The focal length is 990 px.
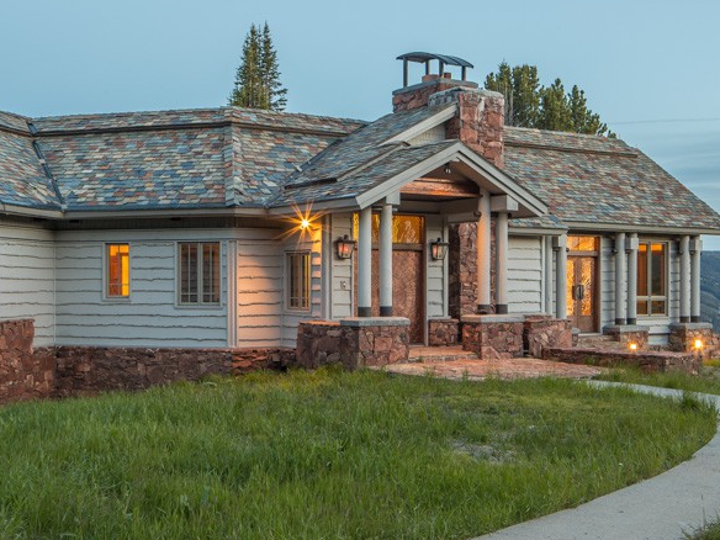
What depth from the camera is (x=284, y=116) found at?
24380 millimetres

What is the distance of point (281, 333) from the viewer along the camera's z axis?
2133 centimetres

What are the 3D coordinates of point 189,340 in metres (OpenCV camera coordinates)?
(-3.58, 1.49, 20.74)

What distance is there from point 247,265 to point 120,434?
1058 cm

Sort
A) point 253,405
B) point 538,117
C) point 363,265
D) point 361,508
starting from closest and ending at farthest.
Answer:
point 361,508, point 253,405, point 363,265, point 538,117

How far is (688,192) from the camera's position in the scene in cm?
3065

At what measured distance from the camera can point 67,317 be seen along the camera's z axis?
21.7 metres

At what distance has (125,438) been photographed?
10.1 metres

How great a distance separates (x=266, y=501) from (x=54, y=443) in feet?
11.2

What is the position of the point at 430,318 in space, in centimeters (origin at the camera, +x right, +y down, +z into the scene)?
(155, 108, 2183)

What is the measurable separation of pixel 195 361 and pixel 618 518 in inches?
546

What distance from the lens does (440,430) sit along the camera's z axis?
36.9 feet

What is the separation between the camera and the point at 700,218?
28572 mm

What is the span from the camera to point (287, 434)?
33.8 ft

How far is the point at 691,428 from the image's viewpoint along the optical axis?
1185 centimetres

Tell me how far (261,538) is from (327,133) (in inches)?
722

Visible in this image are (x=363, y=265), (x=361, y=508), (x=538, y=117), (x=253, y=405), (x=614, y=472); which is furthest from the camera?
(x=538, y=117)

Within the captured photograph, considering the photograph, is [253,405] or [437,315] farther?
[437,315]

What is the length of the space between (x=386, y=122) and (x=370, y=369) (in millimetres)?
7412

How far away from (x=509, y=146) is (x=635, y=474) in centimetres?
2027

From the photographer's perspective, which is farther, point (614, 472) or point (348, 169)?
point (348, 169)

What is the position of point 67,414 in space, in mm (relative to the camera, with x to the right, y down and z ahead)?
(-3678, 1821, 12389)

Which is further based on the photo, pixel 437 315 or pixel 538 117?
pixel 538 117
